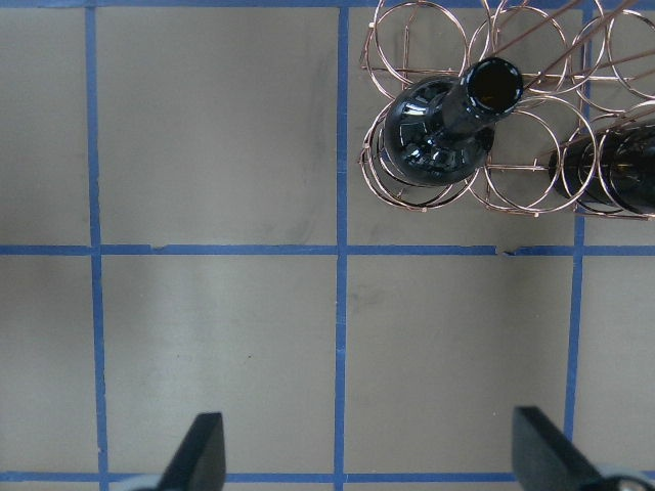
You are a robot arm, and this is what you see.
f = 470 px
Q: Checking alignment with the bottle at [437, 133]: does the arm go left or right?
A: Relative to my fingers, the bottle at [437, 133] is on my right.
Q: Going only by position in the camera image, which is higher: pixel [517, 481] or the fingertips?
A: The fingertips are higher in the camera image.
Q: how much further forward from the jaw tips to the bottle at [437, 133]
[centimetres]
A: Moving straight along its axis, the tool tip reaches the level of the bottle at [437, 133] after 12.5 cm.
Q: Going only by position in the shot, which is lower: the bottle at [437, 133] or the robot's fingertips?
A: The robot's fingertips are lower in the shot.
